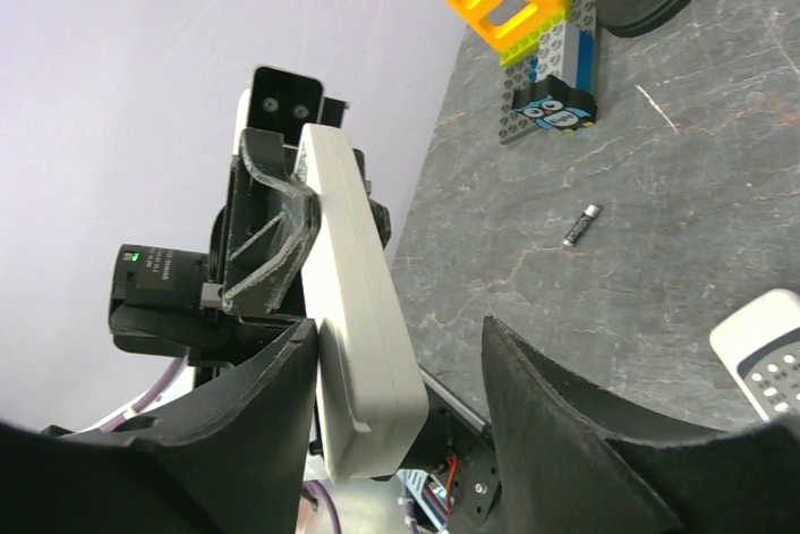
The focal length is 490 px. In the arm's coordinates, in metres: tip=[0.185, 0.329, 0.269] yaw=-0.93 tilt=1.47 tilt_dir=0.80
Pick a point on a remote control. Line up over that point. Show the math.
Remote control: at (799, 374)
Where the gripper would land: (400, 329)
Offset right in the picture ≈ 0.014 m
Offset up in the picture ≈ 0.020 m (as if seen from straight overhead; perspective puts the point's pixel below the landing spot)
Picture right, in the arm's axes = (cos(yaw), sin(yaw)) = (cos(-0.93), sin(-0.93)) = (0.598, -0.802)
Picture up, in the arm's axes = (-sin(yaw), cos(yaw)) = (0.802, 0.598)
Move = offset right * picture right + offset up * picture up = 0.014 * (0.598, -0.802) + 0.020 * (0.802, 0.598) = (0.024, 0.001) m
Goal = tip + move = (0.185, 0.329) + (0.024, 0.001) = (0.209, 0.330) m
Distance to move = sqrt(0.024^2 + 0.001^2) = 0.024 m
Already lined up (within 0.02 m)? 0.024 >= 0.02, so no
